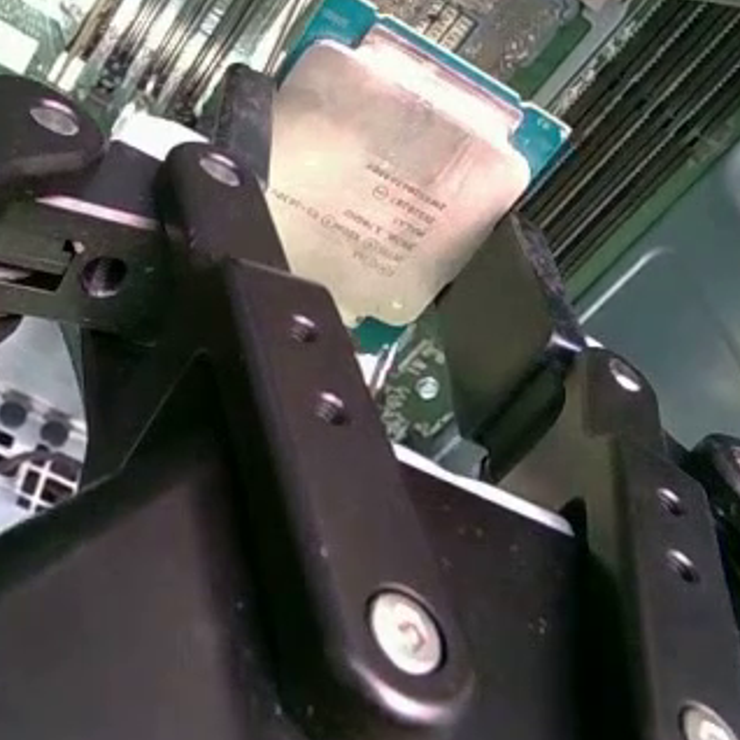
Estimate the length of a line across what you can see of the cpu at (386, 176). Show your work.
Physical span ≈ 4.2 cm
Endpoints: (273, 101), (483, 241)
Span in pixels = √((483 − 273)² + (241 − 101)²) = 252 px
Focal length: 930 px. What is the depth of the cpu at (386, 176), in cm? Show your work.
Distance from the camera = focal length × physical span / span in pixels = 930 × 4.2 / 252 = 15.5 cm
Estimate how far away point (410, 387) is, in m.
0.32
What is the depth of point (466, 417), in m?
0.14
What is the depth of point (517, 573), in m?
0.08
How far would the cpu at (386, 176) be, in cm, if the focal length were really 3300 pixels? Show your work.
Distance from the camera = focal length × physical span / span in pixels = 3300 × 4.2 / 252 = 55.0 cm
